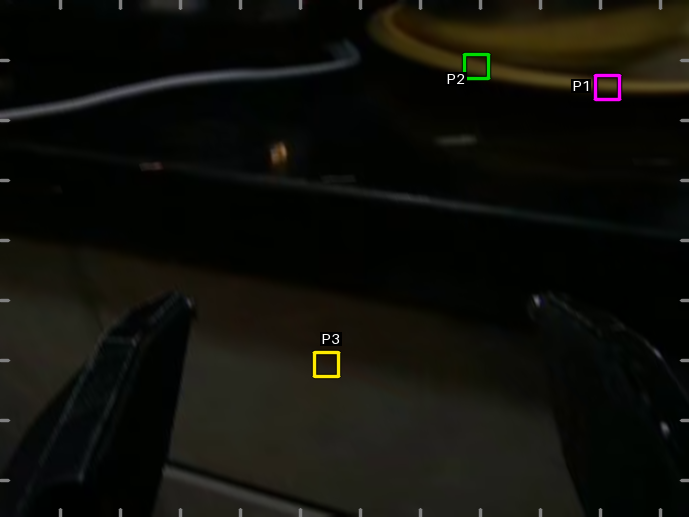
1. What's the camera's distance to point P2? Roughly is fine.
10 inches
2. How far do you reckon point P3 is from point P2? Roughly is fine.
6 inches
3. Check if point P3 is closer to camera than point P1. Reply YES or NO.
NO
